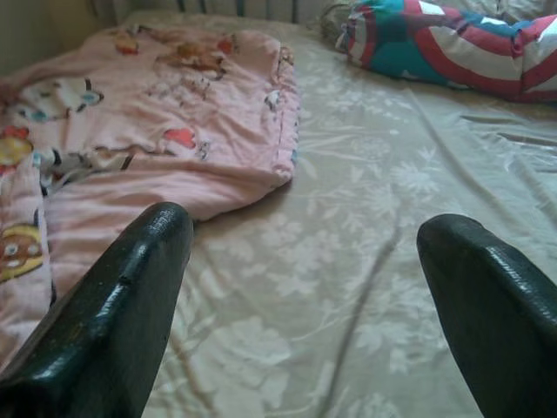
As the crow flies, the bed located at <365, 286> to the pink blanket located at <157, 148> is 423 millimetres.
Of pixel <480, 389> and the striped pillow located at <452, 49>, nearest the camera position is pixel <480, 389>.
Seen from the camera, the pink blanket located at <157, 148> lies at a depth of 622 millimetres.
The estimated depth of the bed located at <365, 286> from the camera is 477 millimetres.
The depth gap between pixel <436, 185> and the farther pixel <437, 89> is 307 millimetres.
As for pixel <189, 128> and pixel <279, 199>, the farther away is pixel <189, 128>.
